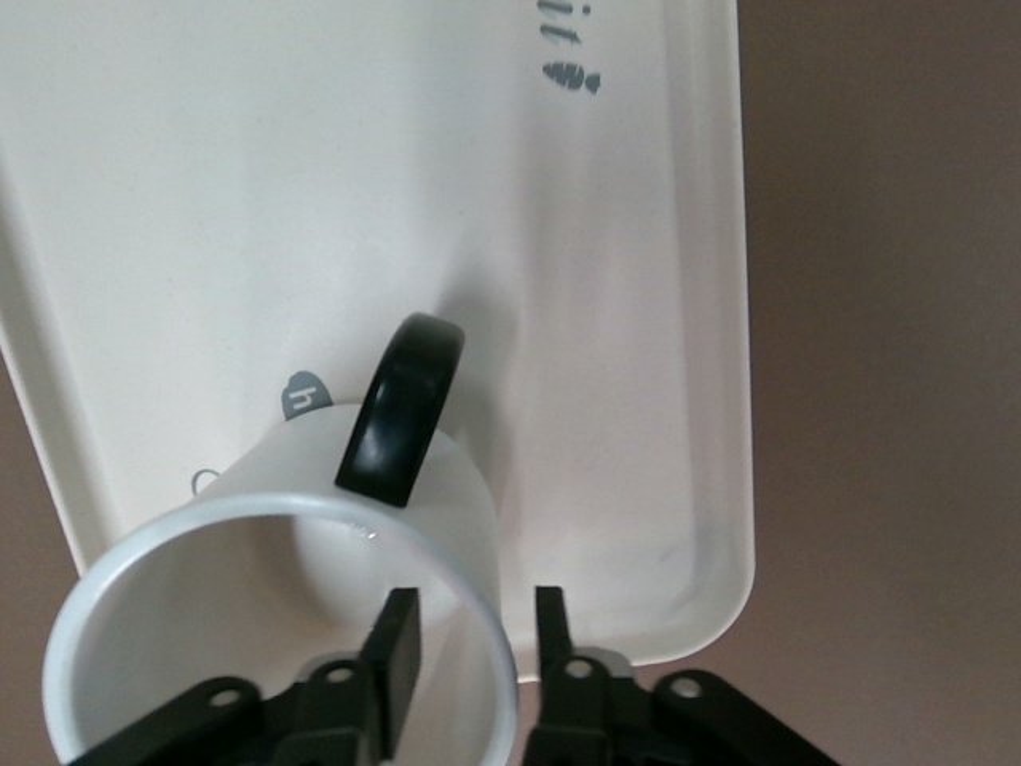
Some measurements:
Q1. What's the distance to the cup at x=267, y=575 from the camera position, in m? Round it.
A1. Maybe 0.21 m.

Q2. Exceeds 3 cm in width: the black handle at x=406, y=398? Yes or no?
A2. no

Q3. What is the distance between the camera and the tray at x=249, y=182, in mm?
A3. 184 mm or so.

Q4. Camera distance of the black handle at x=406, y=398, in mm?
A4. 129 mm.

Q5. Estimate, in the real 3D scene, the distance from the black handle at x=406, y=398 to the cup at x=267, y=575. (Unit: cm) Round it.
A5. approx 11 cm

